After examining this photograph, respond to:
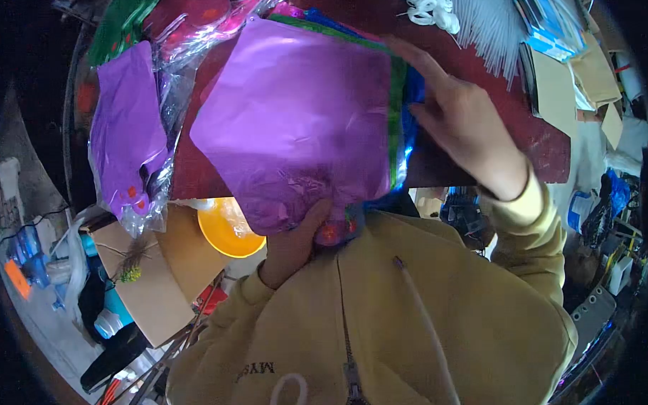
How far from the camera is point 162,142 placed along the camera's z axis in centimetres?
21.4

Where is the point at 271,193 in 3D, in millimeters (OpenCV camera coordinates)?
(-57, -9, 231)

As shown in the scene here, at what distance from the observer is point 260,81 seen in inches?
7.84

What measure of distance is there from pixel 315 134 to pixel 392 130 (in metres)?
0.08

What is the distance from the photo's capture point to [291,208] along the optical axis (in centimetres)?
23.3

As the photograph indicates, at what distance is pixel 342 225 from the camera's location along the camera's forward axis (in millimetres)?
238

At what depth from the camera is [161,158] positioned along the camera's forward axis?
0.22m

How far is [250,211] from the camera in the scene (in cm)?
23.2

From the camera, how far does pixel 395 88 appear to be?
0.657ft

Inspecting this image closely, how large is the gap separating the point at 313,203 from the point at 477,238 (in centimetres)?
58.9

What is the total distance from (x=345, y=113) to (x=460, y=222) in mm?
586

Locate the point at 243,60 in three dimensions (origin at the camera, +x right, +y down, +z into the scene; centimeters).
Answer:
(-8.8, -15.4, 18.9)

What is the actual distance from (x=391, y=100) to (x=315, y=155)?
10.1 cm

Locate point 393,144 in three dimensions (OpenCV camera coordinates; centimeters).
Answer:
(7.3, -6.0, 21.4)

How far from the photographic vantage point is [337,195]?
0.23 m

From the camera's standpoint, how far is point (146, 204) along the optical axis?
0.728ft
